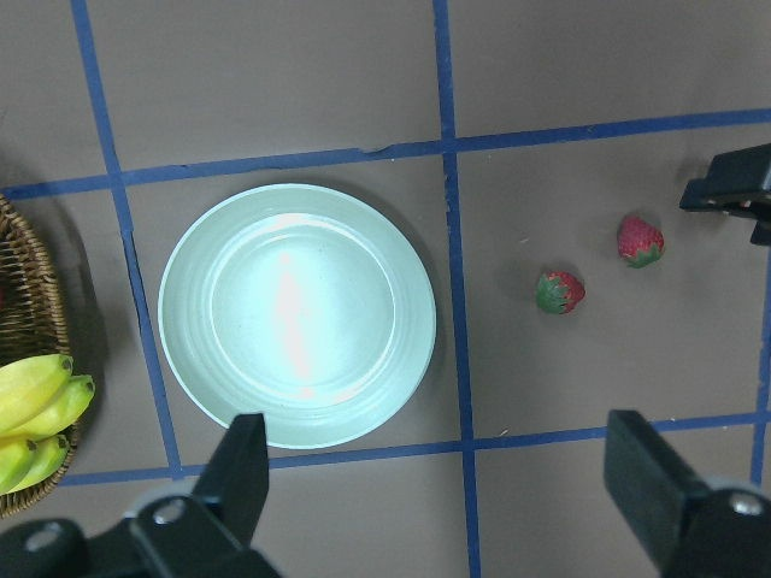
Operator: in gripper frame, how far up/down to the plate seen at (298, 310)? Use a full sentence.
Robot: The gripper's vertical error to the plate seen at (298, 310), expressed in its own frame, is 32 millimetres down.
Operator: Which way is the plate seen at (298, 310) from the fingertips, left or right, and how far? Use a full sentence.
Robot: Taken left-right from the claw, the plate is located 90 millimetres left.
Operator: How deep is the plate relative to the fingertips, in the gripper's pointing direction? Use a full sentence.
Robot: The gripper's remaining advance to be level with the plate is 258 millimetres.
